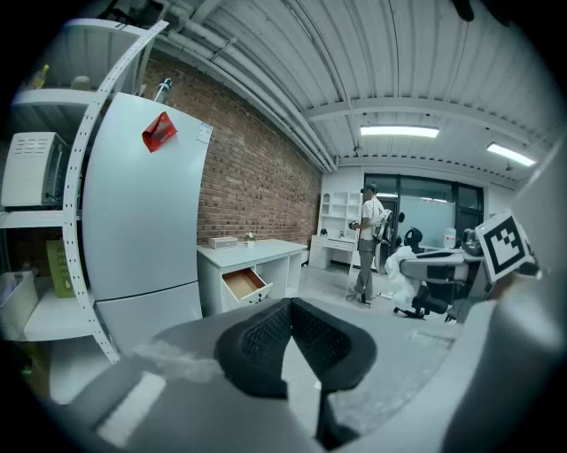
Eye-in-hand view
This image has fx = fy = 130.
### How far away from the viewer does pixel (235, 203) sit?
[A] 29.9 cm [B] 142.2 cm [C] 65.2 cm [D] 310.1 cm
B

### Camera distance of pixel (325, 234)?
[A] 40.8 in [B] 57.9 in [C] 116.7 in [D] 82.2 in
C

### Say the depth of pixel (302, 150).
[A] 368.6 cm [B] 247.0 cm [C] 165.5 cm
B

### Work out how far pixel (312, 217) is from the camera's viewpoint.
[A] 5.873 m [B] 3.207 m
B

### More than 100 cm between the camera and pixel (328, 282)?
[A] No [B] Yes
B

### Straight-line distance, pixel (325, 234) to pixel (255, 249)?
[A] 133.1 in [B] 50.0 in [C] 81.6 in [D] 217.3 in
C

